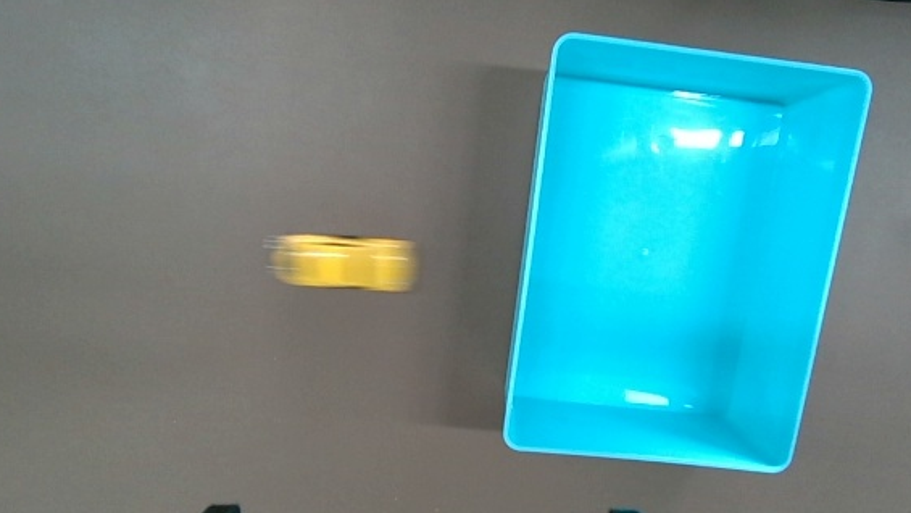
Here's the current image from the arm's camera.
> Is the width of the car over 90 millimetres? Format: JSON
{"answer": false}
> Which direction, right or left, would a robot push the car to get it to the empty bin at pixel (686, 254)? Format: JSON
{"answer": "right"}
